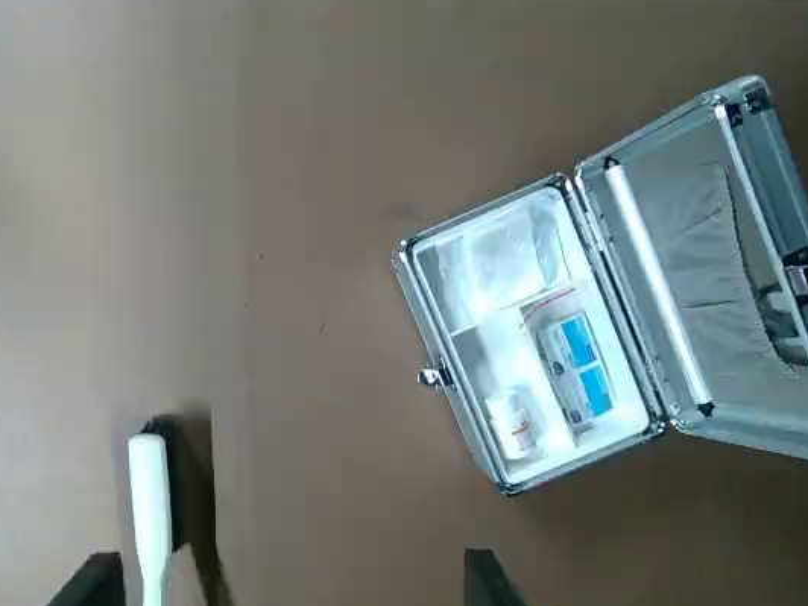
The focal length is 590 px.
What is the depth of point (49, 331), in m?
0.643
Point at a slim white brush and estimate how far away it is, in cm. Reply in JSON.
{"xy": [145, 447], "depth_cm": 59.5}
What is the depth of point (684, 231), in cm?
44.6
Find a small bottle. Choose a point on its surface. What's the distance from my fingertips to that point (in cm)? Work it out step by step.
Where the fingertips would meet: pixel (299, 556), depth ≈ 15.6 cm
Small bottle: pixel (514, 427), depth ≈ 52.9 cm
Ahead = object depth − fingertip depth = 52.9 − 15.6 = 37.3 cm
Right of the fingertips ≈ 17.3 cm
Down from the fingertips ≈ 1.5 cm
Distance = √(ahead² + right² + down²) = √(37.3² + 17.3² + 1.5²) = 41.1 cm
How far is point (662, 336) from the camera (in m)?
0.503
